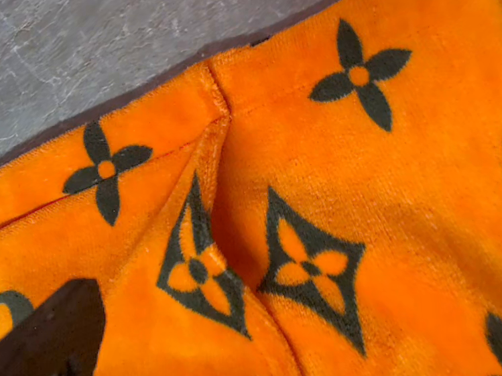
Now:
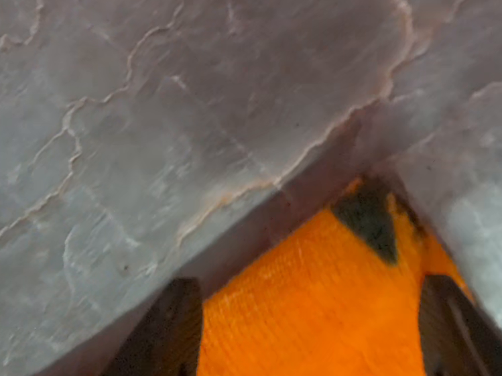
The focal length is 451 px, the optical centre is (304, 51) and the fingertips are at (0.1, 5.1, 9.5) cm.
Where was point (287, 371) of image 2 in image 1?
[406, 20]
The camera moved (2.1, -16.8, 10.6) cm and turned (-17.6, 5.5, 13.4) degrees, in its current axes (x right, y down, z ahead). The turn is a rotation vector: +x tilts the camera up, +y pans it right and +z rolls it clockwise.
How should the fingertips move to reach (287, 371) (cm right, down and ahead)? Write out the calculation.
Match in image 1: (406, 20)
Lens distortion: small
With the camera's turn undone = (406, 20) rotated by (17.6, -5.5, -13.4) degrees = (340, -144)
Parallax in y = -144 - 371 = -515 px
Pixels from centre = -144 - 51 = -195 px
Depth = (focal length · move down - pixels from centre · move ahead) / parallax = (451 · (-16.8) - (-195) · 10.6) / (-515) = (-7576.8 - (-2067)) / (-515) = -5509.8 / (-515) = 10.7 cm
Right of the camera ≈ -0.4 cm
Down from the camera ≈ 7.1 cm
Offset = (right, down, depth) - fingertips = (-0.4, 7.1, 10.7) - (0.1, 5.1, 9.5) = (-0.5, 2.0, 1.2) cm
Between the fingers? no
